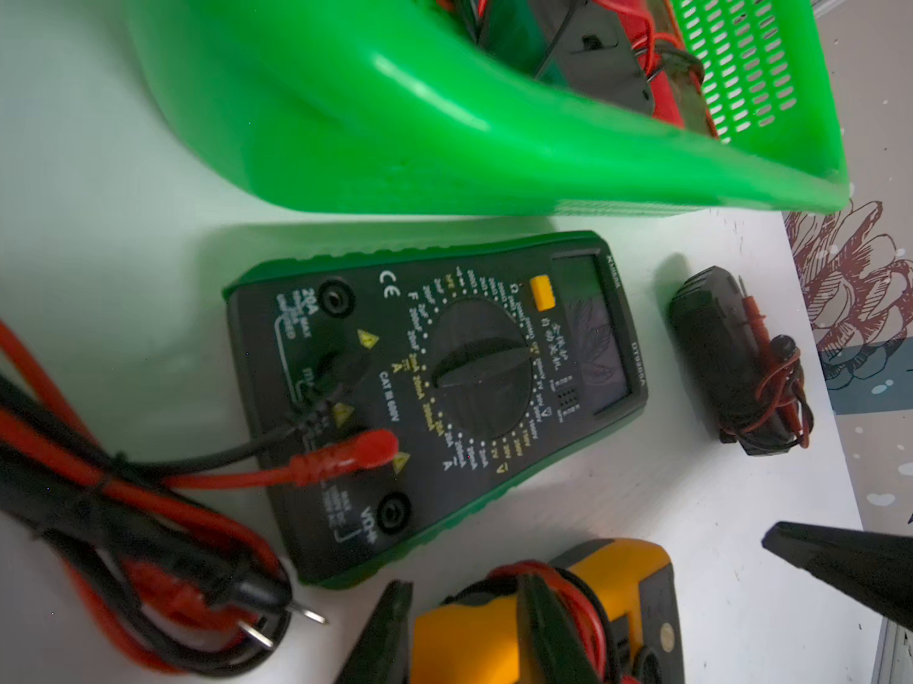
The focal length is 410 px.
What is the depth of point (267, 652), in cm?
10.4
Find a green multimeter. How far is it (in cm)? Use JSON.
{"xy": [493, 333], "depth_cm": 14.1}
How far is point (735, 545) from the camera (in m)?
0.292
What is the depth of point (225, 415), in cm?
11.0
